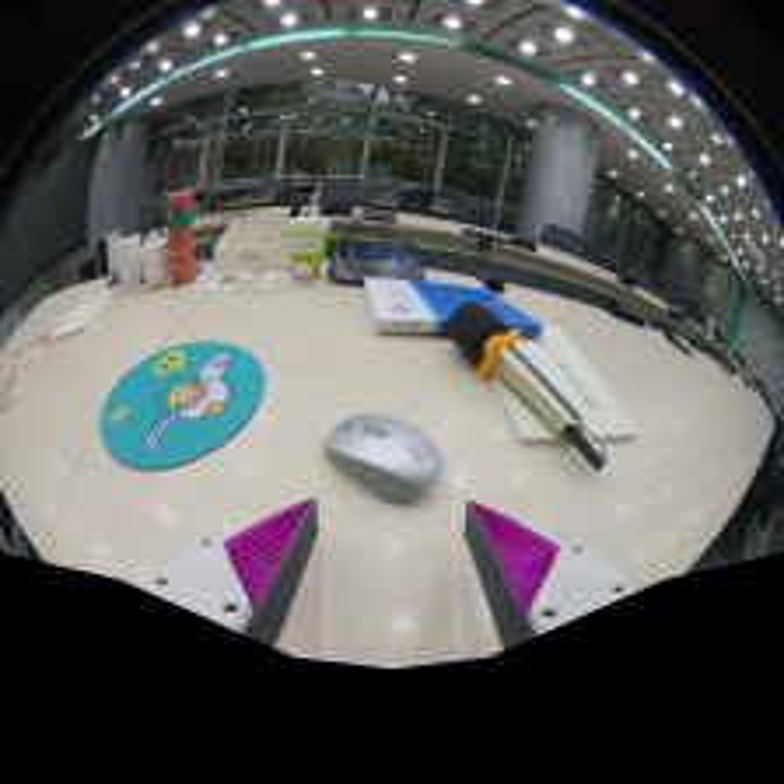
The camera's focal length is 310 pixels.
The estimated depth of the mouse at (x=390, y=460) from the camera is 22.4 cm.
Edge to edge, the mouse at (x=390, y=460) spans 5.9 cm.
